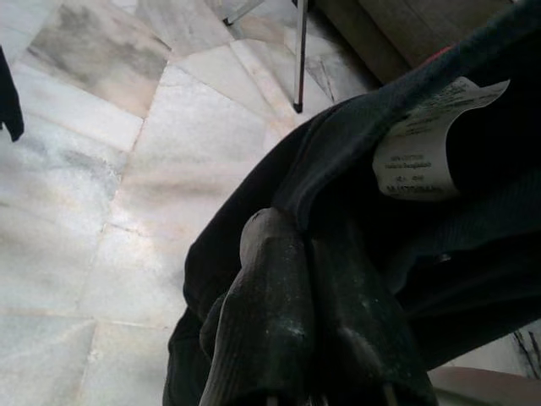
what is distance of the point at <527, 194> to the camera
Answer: 74 mm
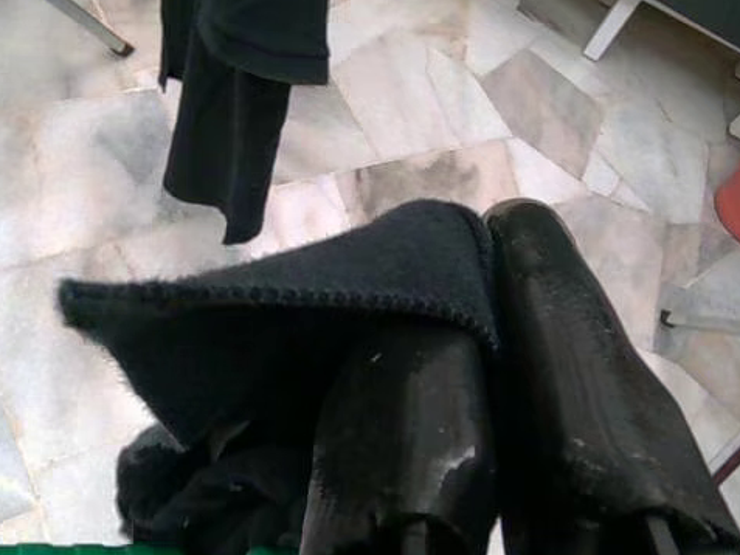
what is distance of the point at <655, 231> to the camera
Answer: 1230 mm
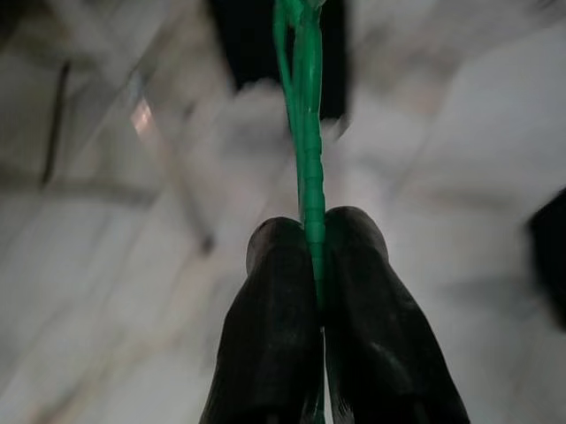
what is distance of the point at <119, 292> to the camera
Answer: 816 mm
